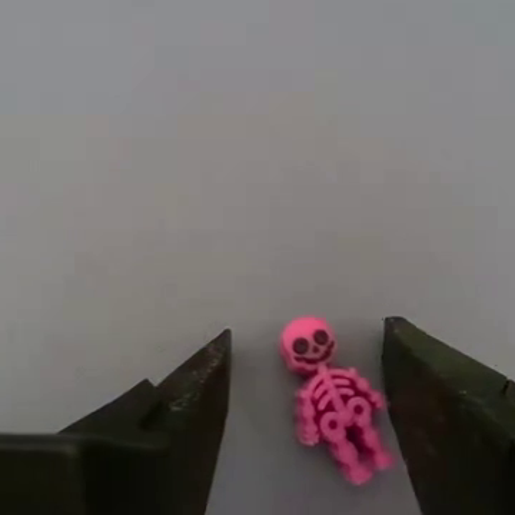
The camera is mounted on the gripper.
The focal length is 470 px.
How far do I shift left or right to line up with the tiny magenta skeleton trinket at (329, 401)?
Answer:
Right: 0.7cm.
How far is the tiny magenta skeleton trinket at (329, 401) from the tool's pointing line, up or down, in the wrist camera image?
Answer:
Down: 0.6cm.
